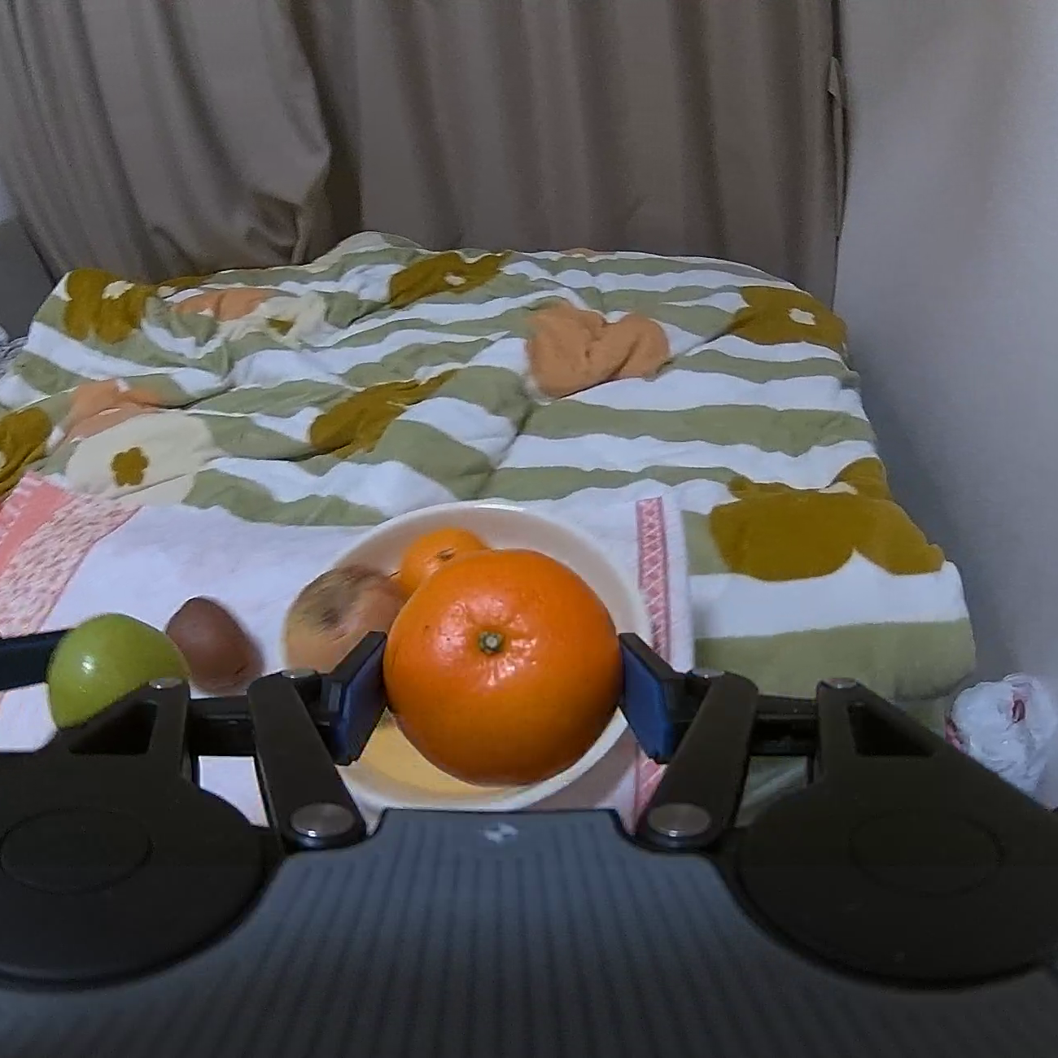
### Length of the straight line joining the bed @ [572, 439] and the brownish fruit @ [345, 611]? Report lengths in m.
0.548

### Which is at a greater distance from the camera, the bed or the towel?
bed

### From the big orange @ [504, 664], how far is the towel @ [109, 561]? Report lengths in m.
0.459

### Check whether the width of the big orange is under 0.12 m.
yes

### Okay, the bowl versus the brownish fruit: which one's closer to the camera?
brownish fruit

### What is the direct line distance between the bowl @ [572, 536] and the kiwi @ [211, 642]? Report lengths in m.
0.227

